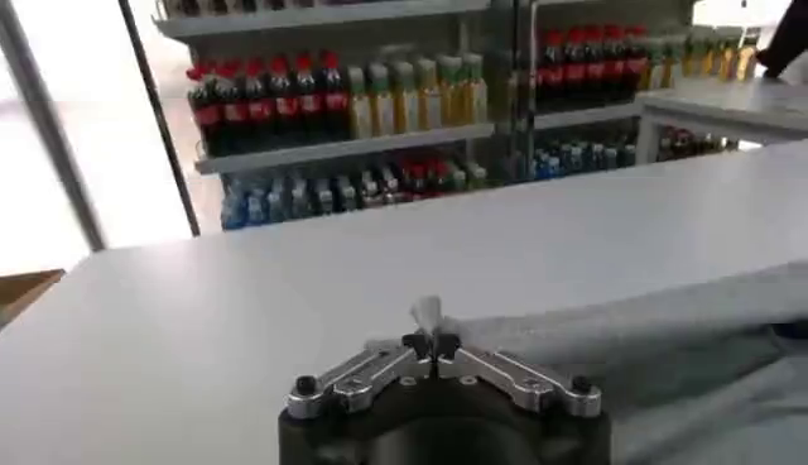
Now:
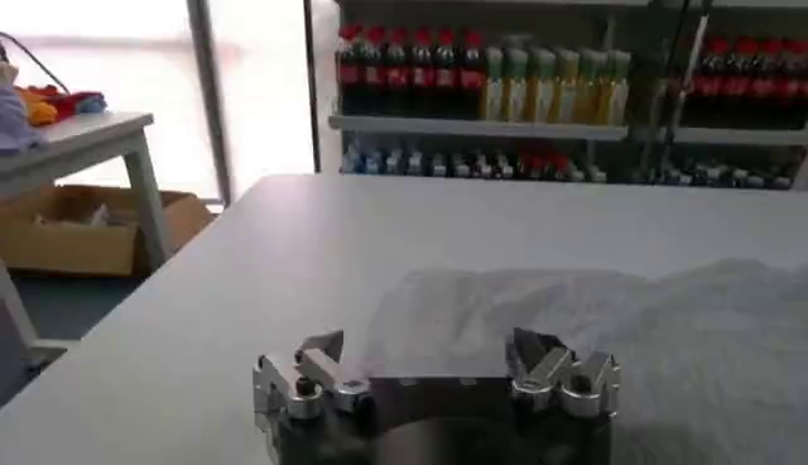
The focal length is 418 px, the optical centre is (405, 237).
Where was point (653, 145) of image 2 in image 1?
[518, 135]
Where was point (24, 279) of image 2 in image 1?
out of view
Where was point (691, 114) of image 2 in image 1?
[543, 102]
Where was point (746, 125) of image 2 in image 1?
[592, 105]
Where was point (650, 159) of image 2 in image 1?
[519, 148]
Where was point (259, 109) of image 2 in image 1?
[123, 163]
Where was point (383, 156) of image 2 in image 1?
[265, 192]
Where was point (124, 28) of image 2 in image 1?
out of view
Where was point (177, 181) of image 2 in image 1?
[39, 259]
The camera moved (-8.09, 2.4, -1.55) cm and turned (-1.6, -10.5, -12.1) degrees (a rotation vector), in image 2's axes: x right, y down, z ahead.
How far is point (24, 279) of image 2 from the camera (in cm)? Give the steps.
In image 1: out of view, so can't triangulate
Estimated depth ~ 171.7 cm
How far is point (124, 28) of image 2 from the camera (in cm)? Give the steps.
In image 1: out of view, so can't triangulate
Estimated depth ~ 178.7 cm
